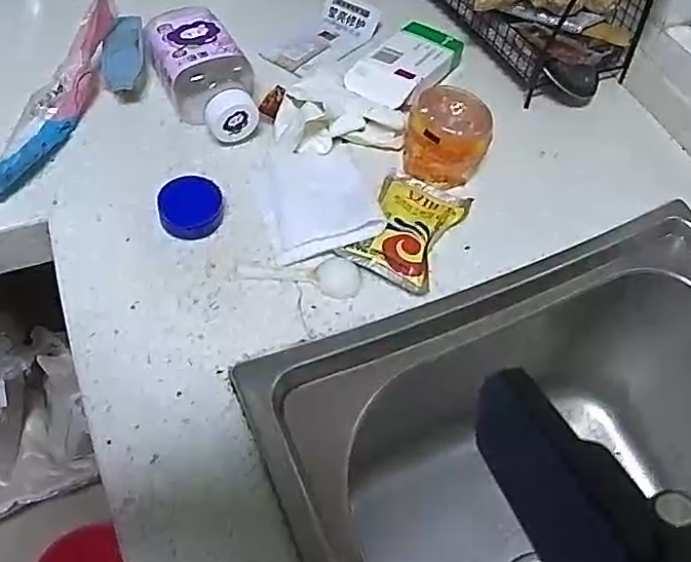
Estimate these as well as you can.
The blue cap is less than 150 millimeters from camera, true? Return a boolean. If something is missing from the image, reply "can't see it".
false
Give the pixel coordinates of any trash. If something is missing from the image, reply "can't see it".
(312, 159)
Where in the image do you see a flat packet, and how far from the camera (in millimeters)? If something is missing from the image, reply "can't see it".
(50, 113), 399 millimeters
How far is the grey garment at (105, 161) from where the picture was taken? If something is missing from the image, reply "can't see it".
can't see it
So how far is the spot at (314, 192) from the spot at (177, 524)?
222 millimeters
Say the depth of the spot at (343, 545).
285 millimeters
